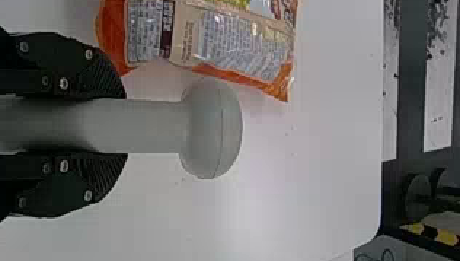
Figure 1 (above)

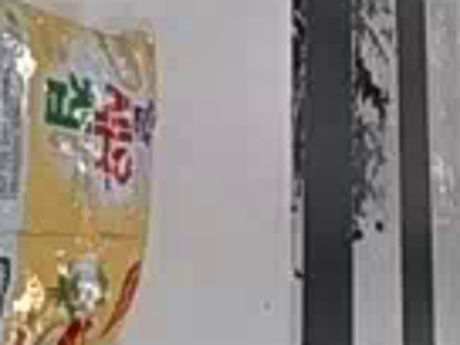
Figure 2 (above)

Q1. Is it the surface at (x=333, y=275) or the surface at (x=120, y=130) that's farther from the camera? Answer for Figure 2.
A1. the surface at (x=333, y=275)

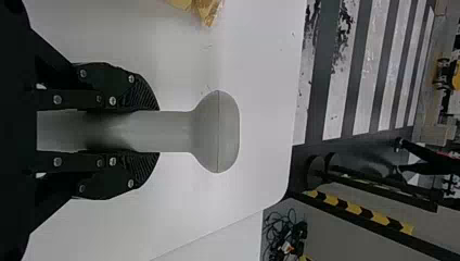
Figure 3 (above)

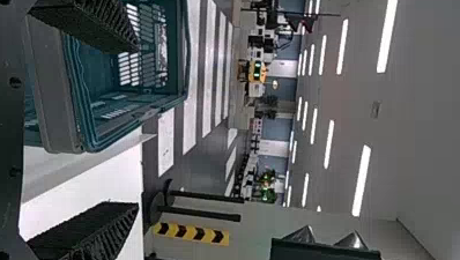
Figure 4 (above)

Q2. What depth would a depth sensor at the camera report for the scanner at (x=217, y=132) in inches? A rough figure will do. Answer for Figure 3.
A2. approx. 7 inches

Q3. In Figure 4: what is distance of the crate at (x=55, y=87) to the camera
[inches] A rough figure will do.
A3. approx. 9 inches

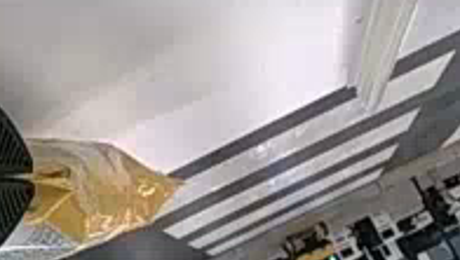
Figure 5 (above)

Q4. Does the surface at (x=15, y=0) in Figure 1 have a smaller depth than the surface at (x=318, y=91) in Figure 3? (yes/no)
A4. yes

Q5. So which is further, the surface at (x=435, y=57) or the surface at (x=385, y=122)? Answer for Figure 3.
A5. the surface at (x=435, y=57)

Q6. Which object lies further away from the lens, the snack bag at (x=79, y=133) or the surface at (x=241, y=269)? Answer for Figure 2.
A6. the surface at (x=241, y=269)

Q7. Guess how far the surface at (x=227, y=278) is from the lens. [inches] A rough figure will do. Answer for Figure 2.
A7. approx. 20 inches

